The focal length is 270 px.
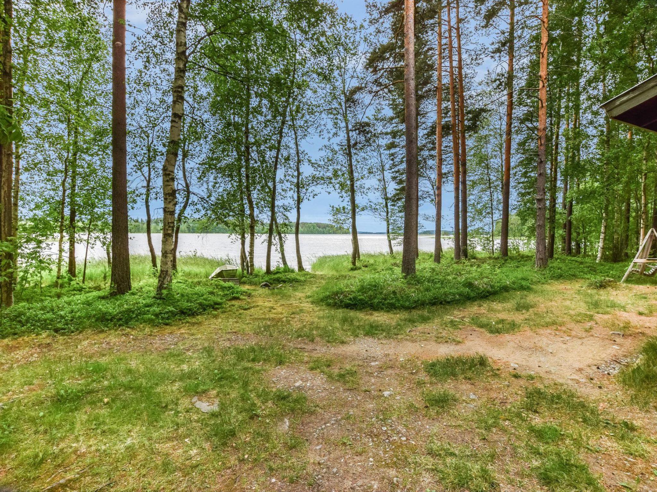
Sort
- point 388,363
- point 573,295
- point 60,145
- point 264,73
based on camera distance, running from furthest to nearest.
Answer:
point 264,73
point 60,145
point 573,295
point 388,363

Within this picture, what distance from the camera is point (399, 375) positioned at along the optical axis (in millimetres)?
3748

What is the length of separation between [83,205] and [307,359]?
11030mm

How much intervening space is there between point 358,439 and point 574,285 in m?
9.93

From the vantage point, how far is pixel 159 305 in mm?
6711

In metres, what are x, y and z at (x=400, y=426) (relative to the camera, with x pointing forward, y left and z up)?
(2.65, -0.72, -1.81)

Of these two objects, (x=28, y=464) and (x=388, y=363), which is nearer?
(x=28, y=464)

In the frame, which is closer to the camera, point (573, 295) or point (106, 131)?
point (573, 295)

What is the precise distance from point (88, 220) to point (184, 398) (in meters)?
10.9

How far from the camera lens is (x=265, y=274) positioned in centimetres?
1349

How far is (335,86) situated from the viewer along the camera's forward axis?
1484cm

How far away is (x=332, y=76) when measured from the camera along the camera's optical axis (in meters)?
14.5

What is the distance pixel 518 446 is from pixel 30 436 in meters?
4.35

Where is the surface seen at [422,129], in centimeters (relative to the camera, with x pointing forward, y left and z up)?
(1706, -607, 747)

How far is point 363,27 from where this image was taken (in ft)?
46.3

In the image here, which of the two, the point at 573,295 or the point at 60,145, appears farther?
the point at 60,145

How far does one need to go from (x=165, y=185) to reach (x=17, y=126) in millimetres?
6115

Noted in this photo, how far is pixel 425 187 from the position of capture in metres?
20.3

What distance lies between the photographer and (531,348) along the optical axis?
4.43m

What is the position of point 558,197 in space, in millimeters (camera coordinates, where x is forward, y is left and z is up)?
(17094, -14774, 3149)

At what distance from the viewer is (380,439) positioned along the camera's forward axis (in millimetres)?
2494

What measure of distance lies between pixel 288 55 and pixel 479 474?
1554 centimetres

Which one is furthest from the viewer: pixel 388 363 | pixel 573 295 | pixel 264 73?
pixel 264 73
